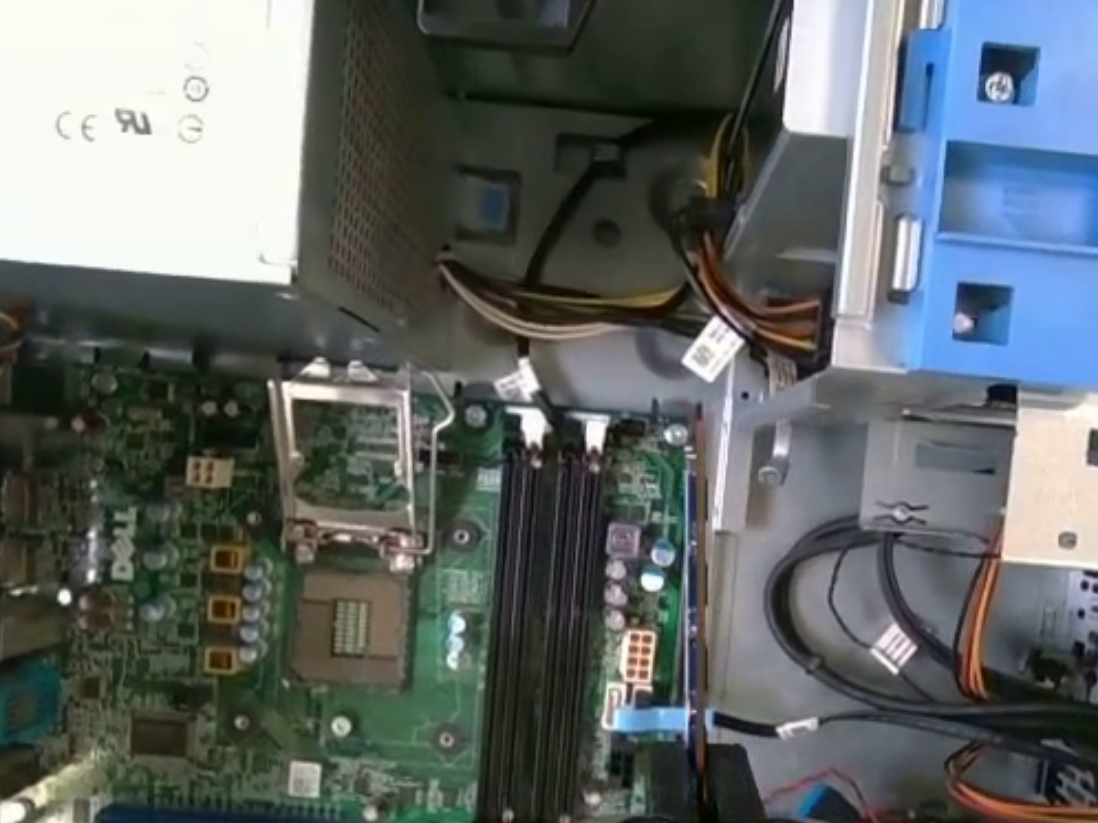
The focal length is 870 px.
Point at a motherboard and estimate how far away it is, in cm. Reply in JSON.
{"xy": [289, 720], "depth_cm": 32.0}
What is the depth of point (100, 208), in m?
0.166
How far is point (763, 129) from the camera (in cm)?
19.9
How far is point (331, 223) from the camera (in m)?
0.186
